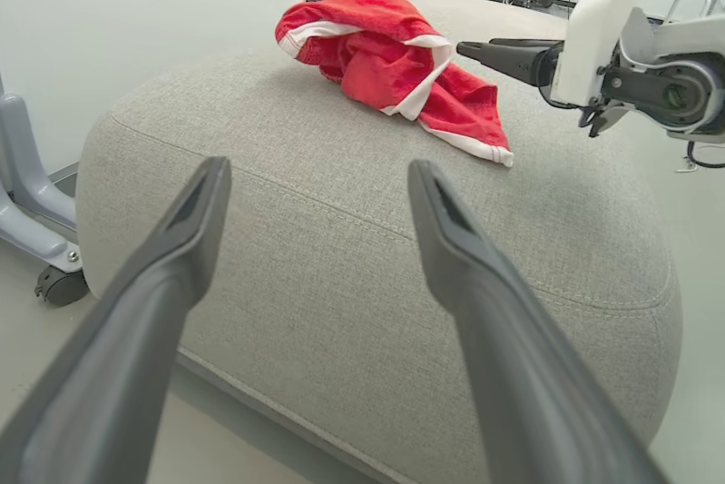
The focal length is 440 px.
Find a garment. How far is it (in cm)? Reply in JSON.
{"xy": [359, 34], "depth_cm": 39.0}
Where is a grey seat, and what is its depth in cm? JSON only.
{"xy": [318, 334], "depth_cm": 35.3}
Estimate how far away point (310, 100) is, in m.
0.430
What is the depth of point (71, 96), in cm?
74.8
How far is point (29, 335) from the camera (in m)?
0.590
